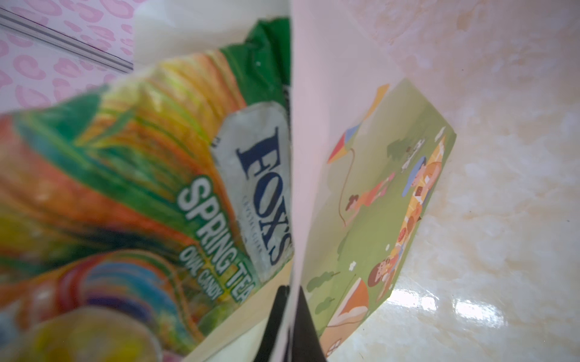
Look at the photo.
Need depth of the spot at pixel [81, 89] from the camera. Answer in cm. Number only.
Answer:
64.6
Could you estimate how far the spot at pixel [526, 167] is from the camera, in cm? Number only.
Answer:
21.4
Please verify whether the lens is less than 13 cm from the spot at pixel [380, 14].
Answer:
no
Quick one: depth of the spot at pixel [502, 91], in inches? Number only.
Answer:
8.8
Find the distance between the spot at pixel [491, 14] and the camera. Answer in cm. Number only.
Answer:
23.0
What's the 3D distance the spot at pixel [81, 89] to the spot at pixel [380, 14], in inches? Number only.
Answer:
34.3
